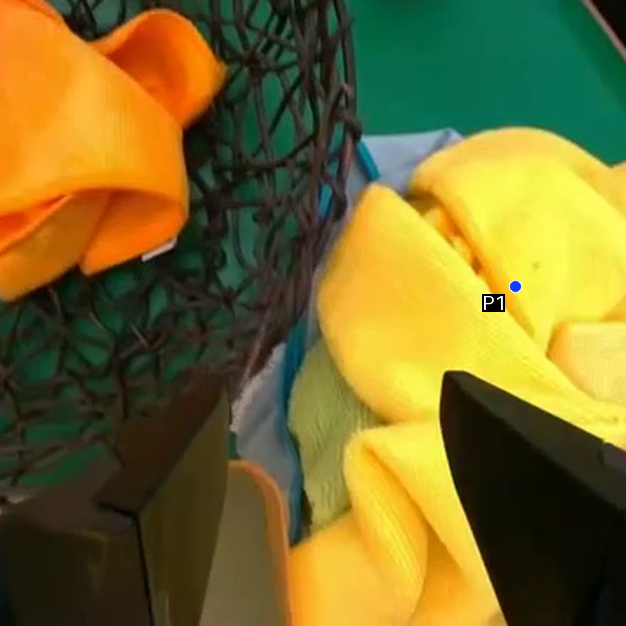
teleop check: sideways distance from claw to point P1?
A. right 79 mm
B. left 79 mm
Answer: A.
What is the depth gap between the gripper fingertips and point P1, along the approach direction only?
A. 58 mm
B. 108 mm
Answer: B.
